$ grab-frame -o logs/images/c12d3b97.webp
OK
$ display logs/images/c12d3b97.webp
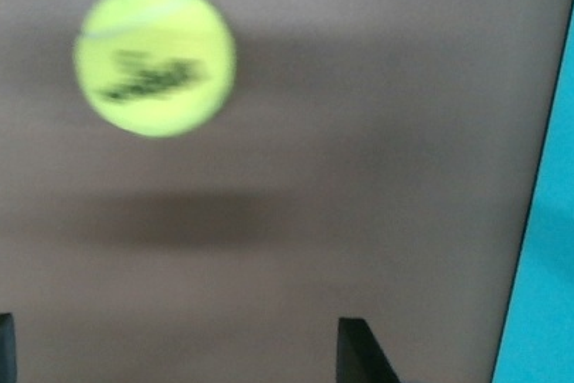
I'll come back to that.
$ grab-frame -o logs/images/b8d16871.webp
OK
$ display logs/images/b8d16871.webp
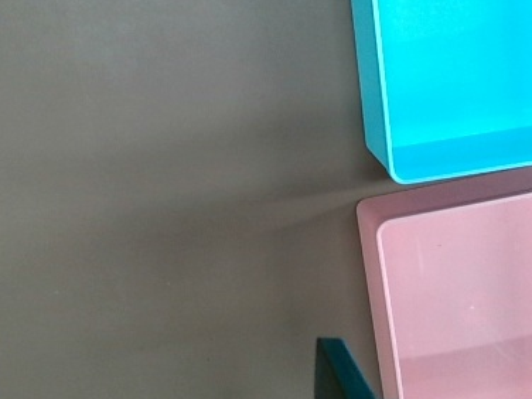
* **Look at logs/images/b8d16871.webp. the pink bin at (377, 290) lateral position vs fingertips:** Right: 19.9 cm.
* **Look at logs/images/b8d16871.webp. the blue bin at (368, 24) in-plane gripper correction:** Right: 16.9 cm and up: 13.5 cm.
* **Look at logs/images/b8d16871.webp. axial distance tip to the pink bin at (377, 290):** 37.9 cm.
